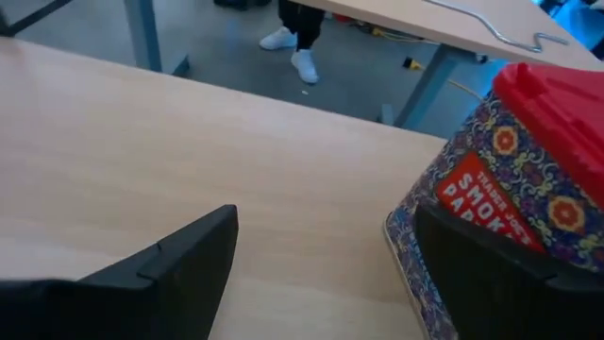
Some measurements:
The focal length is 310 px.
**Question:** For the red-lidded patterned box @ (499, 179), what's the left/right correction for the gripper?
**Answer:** 4.3 centimetres right, more or less.

